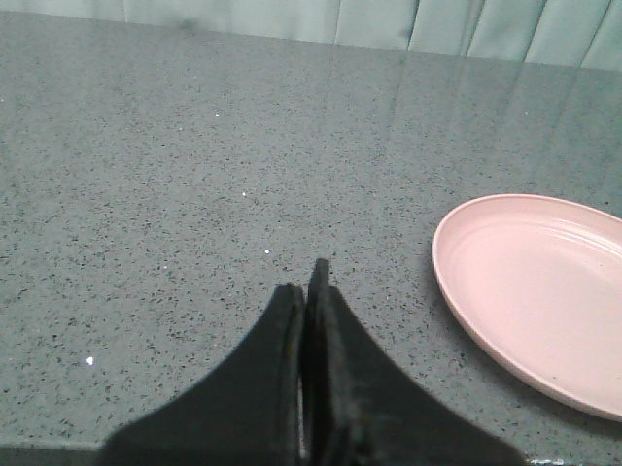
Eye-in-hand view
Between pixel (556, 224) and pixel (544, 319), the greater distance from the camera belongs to pixel (556, 224).
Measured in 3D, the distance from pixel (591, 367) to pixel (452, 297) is 8.8 centimetres.
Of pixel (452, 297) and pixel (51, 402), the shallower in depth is pixel (51, 402).
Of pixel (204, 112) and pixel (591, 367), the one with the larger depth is pixel (204, 112).
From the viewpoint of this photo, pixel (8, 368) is 25.8 centimetres away.
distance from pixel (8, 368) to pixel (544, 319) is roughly 32.4 centimetres
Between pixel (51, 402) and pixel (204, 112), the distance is 34.4 centimetres.
